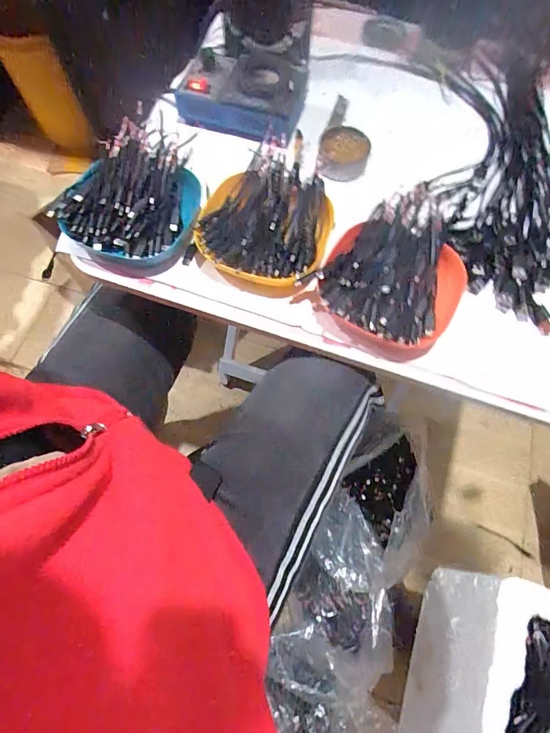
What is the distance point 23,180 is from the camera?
117.4 cm

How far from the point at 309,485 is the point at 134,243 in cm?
31.0

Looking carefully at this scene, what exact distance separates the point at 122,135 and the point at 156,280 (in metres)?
0.17

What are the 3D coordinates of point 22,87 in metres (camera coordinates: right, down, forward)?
(-0.636, -0.702, 1.035)

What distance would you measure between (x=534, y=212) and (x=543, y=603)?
1.360ft

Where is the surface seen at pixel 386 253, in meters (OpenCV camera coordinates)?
(0.110, -0.111, 0.406)

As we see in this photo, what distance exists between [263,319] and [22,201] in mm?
1162

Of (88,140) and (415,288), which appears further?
(88,140)

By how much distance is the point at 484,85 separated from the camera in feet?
1.92

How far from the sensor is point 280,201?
0.45m

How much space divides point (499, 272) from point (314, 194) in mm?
217

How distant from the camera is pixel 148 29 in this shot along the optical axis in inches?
22.63

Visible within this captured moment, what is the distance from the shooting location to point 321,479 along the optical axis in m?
0.42

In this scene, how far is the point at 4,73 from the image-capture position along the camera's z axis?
102.1cm

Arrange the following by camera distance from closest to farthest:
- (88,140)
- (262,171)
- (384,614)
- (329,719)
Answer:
1. (262,171)
2. (329,719)
3. (384,614)
4. (88,140)

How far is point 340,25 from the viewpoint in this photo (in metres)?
0.65

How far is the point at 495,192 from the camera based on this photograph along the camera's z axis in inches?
19.36

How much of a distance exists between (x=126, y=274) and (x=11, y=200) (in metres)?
1.06

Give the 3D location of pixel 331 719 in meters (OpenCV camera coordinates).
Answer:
(0.073, 0.452, 0.527)

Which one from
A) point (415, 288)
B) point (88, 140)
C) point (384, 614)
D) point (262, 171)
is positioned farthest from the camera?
point (88, 140)

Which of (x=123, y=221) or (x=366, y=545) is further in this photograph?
(x=366, y=545)

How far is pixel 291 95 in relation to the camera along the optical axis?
1.731 ft

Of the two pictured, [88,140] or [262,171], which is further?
[88,140]
